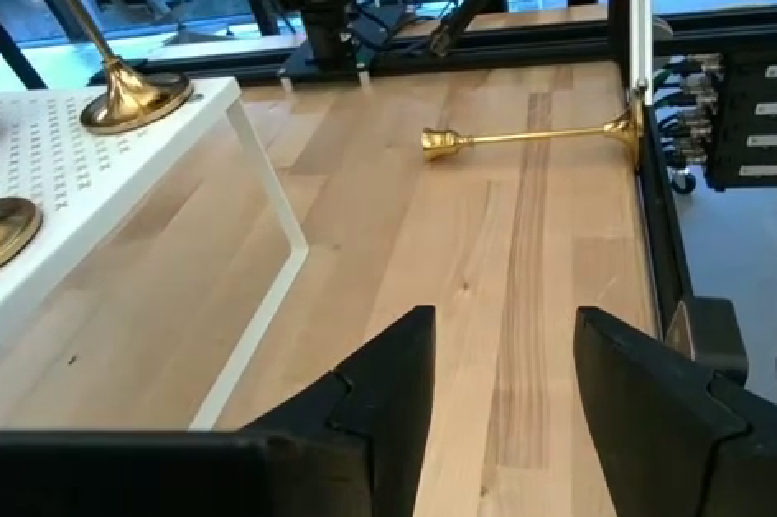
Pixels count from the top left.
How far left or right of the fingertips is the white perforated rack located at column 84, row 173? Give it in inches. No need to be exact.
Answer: left by 8
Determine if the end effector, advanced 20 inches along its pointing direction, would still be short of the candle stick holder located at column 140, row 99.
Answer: Nope.
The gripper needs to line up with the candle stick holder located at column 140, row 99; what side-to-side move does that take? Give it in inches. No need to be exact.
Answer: left by 8
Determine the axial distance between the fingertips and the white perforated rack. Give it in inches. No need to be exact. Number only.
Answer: 7
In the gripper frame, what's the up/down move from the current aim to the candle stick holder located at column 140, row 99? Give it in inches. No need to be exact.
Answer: up by 1
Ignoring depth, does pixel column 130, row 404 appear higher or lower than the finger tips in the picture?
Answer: Lower.
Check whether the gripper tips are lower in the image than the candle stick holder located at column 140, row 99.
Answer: Yep.
